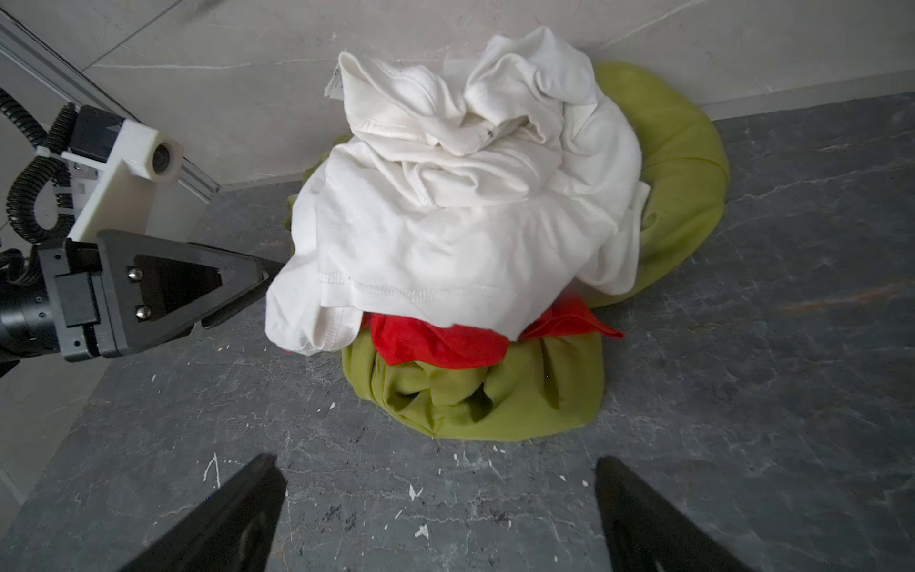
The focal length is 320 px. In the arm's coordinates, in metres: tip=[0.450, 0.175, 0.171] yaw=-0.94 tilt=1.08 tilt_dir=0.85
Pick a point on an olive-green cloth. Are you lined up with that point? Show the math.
Olive-green cloth: at (535, 396)
Spot straight below the gripper: (524, 485)
Offset right in the picture ~ 0.021 m
Offset up in the picture ~ 0.042 m
Picture right, in the arm's axes = (cos(yaw), sin(yaw)) = (cos(-0.94), sin(-0.94)) = (0.590, -0.808)
Picture up, in the arm's axes = (-sin(yaw), cos(yaw)) = (0.808, 0.590)
Move = offset right * picture right + offset up * picture up = 0.021 * (0.590, -0.808) + 0.042 * (0.808, 0.590) = (0.046, 0.008) m
Goal = tip + move = (0.450, 0.175) + (0.046, 0.008) = (0.496, 0.183) m
Length of the move = sqrt(0.046**2 + 0.008**2) = 0.047 m
Lined up (within 0.02 m)? 0.047 >= 0.02, so no
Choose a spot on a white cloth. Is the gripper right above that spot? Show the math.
White cloth: at (481, 193)
Spot straight below the gripper: (524, 485)
Offset right in the picture ~ 0.018 m, after correcting for the viewing angle (in raw pixels, the point is left of the landing spot)
Offset up in the picture ~ 0.124 m
Picture right, in the arm's axes = (cos(yaw), sin(yaw)) = (cos(-0.94), sin(-0.94)) = (0.590, -0.808)
Picture up, in the arm's axes = (-sin(yaw), cos(yaw)) = (0.808, 0.590)
Move = offset right * picture right + offset up * picture up = 0.018 * (0.590, -0.808) + 0.124 * (0.808, 0.590) = (0.111, 0.059) m
Goal = tip + move = (0.450, 0.175) + (0.111, 0.059) = (0.561, 0.234) m
Length of the move = sqrt(0.111**2 + 0.059**2) = 0.126 m
Lined up (within 0.02 m)? 0.126 >= 0.02, so no
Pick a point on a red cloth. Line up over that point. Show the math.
Red cloth: at (405, 338)
Spot straight below the gripper: (524, 485)
Offset right in the picture ~ -0.052 m
Offset up in the picture ~ 0.078 m
Picture right, in the arm's axes = (cos(yaw), sin(yaw)) = (cos(-0.94), sin(-0.94)) = (0.590, -0.808)
Picture up, in the arm's axes = (-sin(yaw), cos(yaw)) = (0.808, 0.590)
Move = offset right * picture right + offset up * picture up = -0.052 * (0.590, -0.808) + 0.078 * (0.808, 0.590) = (0.032, 0.088) m
Goal = tip + move = (0.450, 0.175) + (0.032, 0.088) = (0.482, 0.263) m
Length of the move = sqrt(0.032**2 + 0.088**2) = 0.094 m
Lined up before moving (within 0.02 m)? 0.094 >= 0.02, so no
